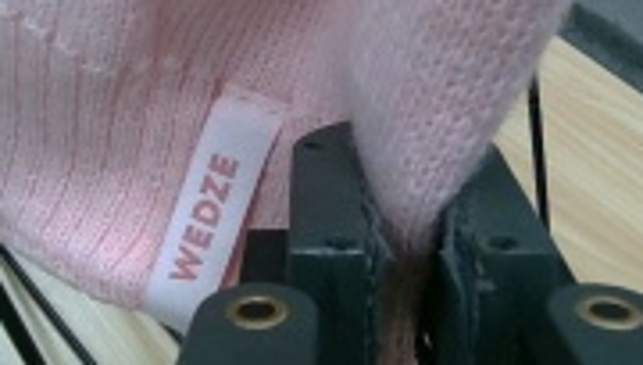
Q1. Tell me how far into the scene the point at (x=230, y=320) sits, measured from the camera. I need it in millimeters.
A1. about 70 mm

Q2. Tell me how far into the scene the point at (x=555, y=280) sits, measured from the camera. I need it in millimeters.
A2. about 79 mm

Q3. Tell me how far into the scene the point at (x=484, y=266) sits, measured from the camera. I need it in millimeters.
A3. about 78 mm

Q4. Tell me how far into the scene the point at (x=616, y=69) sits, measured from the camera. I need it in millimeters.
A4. about 1300 mm

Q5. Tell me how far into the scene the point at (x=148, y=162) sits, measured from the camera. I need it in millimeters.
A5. about 141 mm

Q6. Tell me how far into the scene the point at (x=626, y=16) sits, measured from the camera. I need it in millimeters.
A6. about 1389 mm

